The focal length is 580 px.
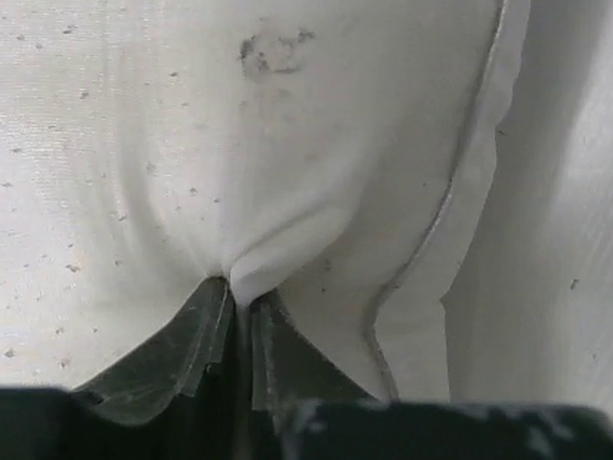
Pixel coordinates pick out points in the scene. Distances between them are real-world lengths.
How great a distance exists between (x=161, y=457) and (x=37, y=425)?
1.7 centimetres

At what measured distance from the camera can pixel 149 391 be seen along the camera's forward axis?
0.078m

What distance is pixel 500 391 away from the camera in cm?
23.3

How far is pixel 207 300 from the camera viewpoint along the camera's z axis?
12.3 cm

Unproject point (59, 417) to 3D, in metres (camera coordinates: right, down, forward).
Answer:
(-0.015, 0.011, 0.033)

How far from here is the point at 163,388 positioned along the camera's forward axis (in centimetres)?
7.8

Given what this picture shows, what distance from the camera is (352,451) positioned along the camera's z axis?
0.033 m

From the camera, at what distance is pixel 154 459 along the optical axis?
47mm

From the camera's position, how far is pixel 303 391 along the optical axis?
0.263ft

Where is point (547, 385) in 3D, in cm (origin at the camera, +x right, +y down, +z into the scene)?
(9.2, 6.0, 23.0)

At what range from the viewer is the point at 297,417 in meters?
0.035

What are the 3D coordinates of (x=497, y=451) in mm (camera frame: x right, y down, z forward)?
(11, 12, 34)

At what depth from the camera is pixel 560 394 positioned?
229 millimetres

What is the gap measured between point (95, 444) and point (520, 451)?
2.7 centimetres
